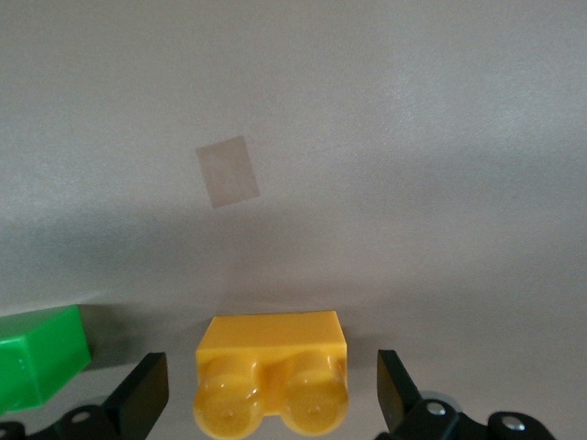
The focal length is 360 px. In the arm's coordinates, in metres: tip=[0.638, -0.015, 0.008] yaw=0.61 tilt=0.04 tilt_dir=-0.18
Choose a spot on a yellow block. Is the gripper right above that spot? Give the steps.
Yellow block: at (272, 374)
Where the gripper would land: (274, 358)
Error right in the picture ≈ 0.000 m
Error up in the picture ≈ 0.004 m
Picture right, in the arm's axes = (cos(yaw), sin(yaw)) = (cos(0.61), sin(0.61)) = (0.820, 0.573)
Picture up, in the arm's axes = (-sin(yaw), cos(yaw)) = (-0.573, 0.820)
Move = error right * picture right + error up * picture up = 0.000 * (0.820, 0.573) + 0.004 * (-0.573, 0.820) = (-0.002, 0.003) m
Goal = tip + move = (0.638, -0.015) + (-0.002, 0.003) = (0.636, -0.012) m
Distance to move = sqrt((-0.002)^2 + 0.003^2) = 0.004 m
Lined up (within 0.02 m)? 0.004 < 0.02, so yes
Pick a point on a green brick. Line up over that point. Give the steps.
Green brick: at (39, 358)
Where the gripper would land: (274, 358)
Error right in the picture ≈ -0.096 m
Error up in the picture ≈ 0.011 m
Picture right, in the arm's axes = (cos(yaw), sin(yaw)) = (cos(0.61), sin(0.61)) = (0.820, 0.573)
Picture up, in the arm's axes = (-sin(yaw), cos(yaw)) = (-0.573, 0.820)
Move = error right * picture right + error up * picture up = -0.096 * (0.820, 0.573) + 0.011 * (-0.573, 0.820) = (-0.085, -0.046) m
Goal = tip + move = (0.638, -0.015) + (-0.085, -0.046) = (0.553, -0.061) m
Distance to move = sqrt((-0.085)^2 + (-0.046)^2) = 0.097 m
Lined up to begin with (within 0.02 m)? 0.097 >= 0.02, so no
